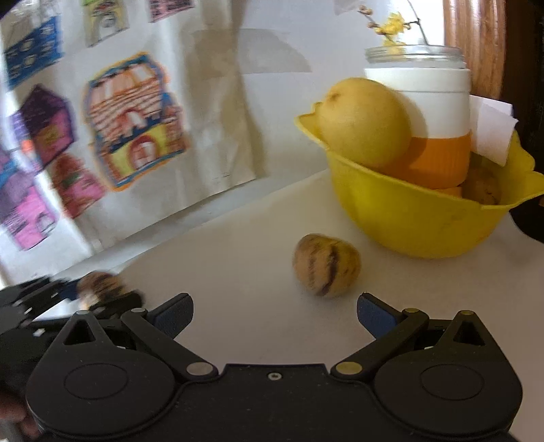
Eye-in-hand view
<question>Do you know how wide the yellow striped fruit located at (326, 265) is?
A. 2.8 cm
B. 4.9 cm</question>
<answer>B</answer>
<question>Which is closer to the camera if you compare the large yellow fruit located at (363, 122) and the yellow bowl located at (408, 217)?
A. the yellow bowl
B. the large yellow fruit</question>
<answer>B</answer>
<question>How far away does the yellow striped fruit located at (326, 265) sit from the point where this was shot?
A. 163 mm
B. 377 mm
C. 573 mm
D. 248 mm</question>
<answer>A</answer>
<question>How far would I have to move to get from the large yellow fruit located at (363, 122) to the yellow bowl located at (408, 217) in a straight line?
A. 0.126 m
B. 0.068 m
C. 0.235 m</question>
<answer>B</answer>
